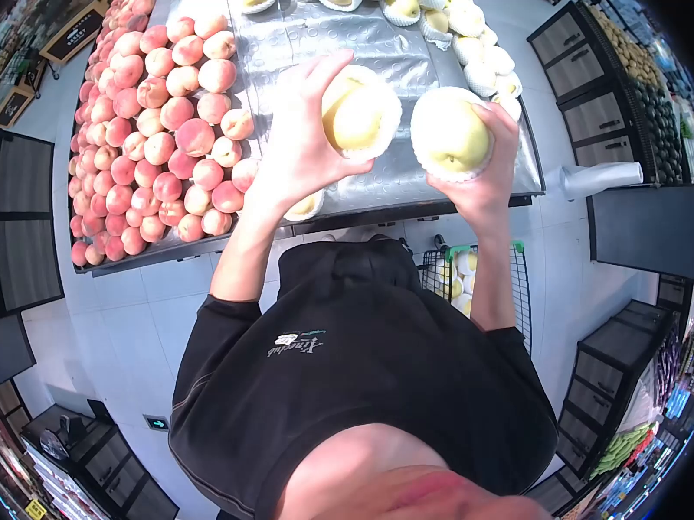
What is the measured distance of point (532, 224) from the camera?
1.789m

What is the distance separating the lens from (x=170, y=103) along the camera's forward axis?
396mm

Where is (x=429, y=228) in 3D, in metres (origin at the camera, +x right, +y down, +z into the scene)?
(0.519, -0.193, 1.616)

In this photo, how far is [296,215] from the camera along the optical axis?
54.8cm

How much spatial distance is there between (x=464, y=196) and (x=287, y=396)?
0.881ft

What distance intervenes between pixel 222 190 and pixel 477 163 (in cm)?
50.8

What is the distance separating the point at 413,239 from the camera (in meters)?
1.593

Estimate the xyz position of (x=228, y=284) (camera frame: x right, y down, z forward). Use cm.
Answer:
(-15.5, 3.3, 32.7)

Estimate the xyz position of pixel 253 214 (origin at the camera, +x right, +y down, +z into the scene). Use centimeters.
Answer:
(-9.9, -4.8, 26.9)

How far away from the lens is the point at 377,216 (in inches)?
29.08

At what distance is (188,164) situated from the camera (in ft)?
1.615

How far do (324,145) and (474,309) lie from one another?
1.181 feet

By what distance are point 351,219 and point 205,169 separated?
39.9cm

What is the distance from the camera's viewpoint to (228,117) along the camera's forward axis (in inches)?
17.41

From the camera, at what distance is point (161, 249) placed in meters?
0.581

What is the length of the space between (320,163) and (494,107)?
0.636 feet

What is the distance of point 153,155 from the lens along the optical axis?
17.32 inches

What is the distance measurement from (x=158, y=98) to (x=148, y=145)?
0.113 m
